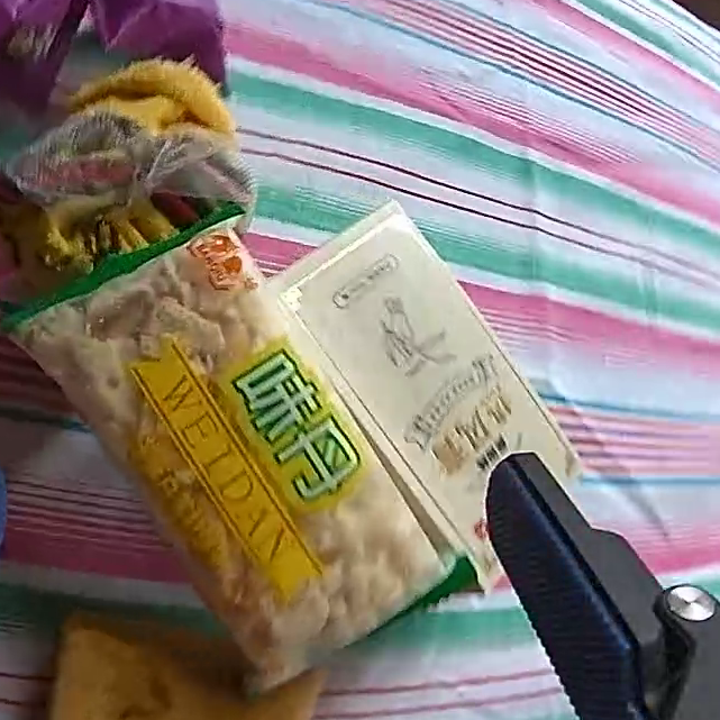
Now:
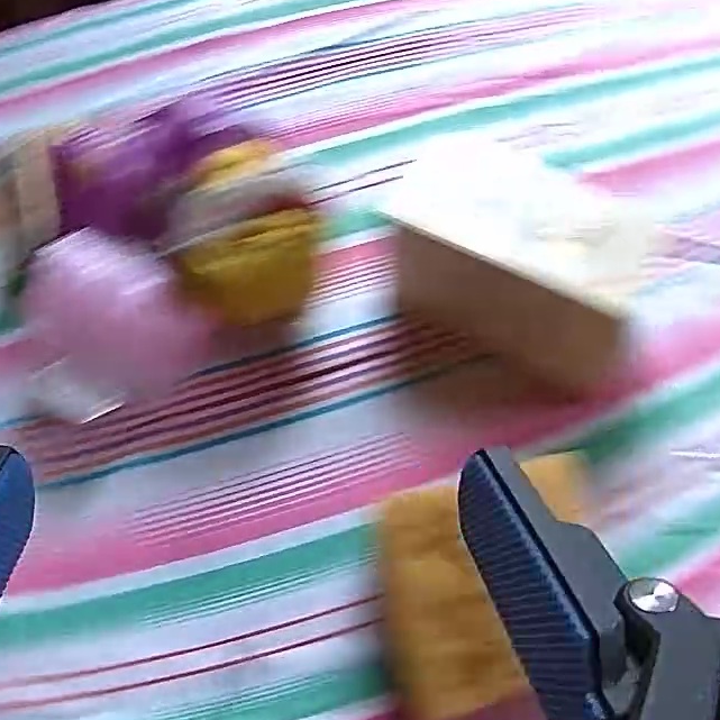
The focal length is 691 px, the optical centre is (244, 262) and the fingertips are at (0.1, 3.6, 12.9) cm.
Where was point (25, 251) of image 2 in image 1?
out of view
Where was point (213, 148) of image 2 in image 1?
[145, 42]
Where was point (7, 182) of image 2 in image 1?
out of view
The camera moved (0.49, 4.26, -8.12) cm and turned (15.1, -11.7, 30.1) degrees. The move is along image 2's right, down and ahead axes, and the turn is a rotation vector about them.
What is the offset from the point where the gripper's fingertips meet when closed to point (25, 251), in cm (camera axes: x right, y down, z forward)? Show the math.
In image 1: out of view, so can't triangulate
Estimated depth ≈ 29.4 cm
Right of the camera ≈ -9.7 cm
Down from the camera ≈ -0.5 cm
Offset = (right, down, depth) − fingertips = (-9.7, -0.5, 29.4) − (0.1, 3.6, 12.9) = (-9.8, -4.1, 16.5) cm
Would the fingertips close on that exact spot? no
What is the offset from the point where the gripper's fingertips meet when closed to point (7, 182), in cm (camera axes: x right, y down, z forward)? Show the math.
In image 1: out of view, so can't triangulate
Estimated depth ≈ 32.7 cm
Right of the camera ≈ -11.8 cm
Down from the camera ≈ -4.0 cm
Offset = (right, down, depth) − fingertips = (-11.8, -4.0, 32.7) − (0.1, 3.6, 12.9) = (-11.9, -7.6, 19.8) cm
Would the fingertips close on that exact spot? no
